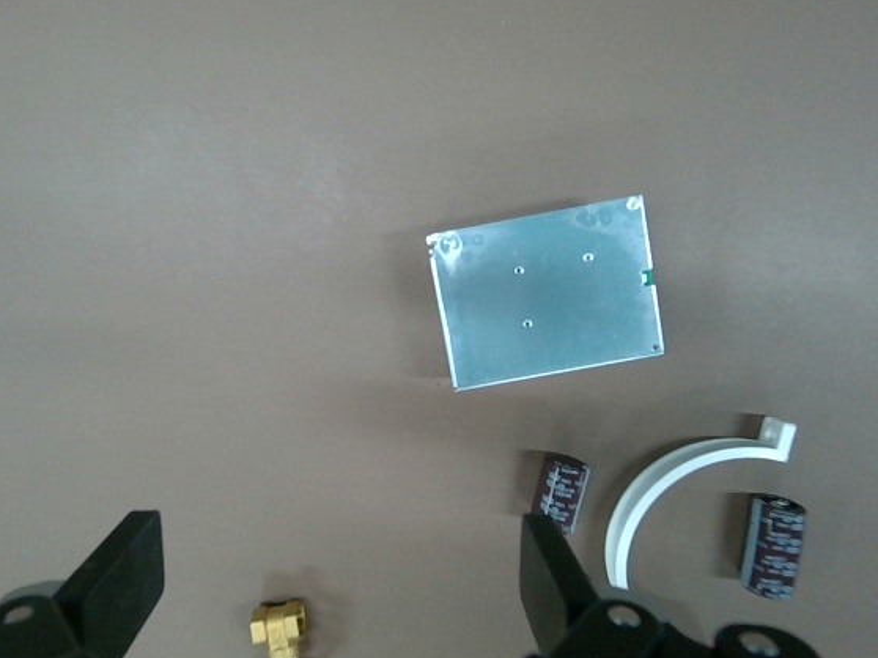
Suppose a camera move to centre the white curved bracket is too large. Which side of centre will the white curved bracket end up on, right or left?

left

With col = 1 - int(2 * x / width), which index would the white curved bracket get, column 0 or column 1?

column 0

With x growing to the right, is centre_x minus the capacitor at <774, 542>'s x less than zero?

yes

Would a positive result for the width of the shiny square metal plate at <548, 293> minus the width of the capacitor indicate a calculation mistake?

no

